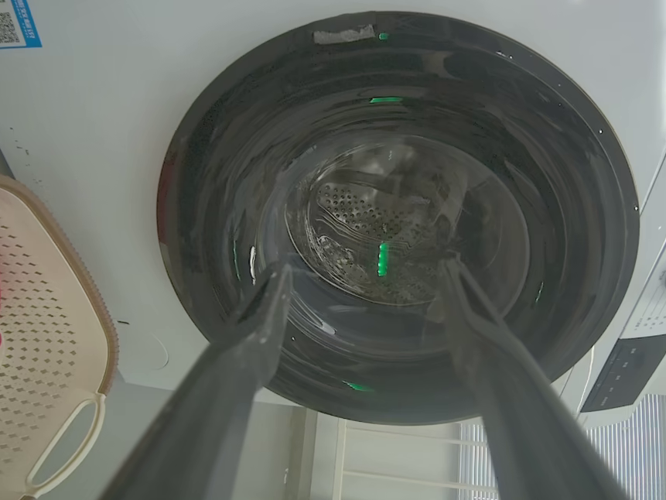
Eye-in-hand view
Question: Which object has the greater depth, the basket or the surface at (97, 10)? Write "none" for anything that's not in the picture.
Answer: The basket

